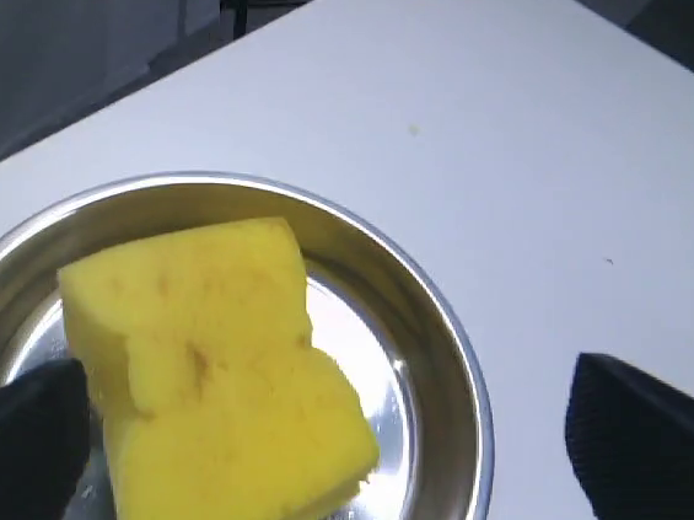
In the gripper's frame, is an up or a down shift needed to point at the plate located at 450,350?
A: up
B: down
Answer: B
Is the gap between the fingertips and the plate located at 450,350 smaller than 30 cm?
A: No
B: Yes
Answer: B
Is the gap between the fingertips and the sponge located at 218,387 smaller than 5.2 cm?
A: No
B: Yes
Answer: A
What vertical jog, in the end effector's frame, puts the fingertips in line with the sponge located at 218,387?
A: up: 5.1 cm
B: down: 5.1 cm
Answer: B
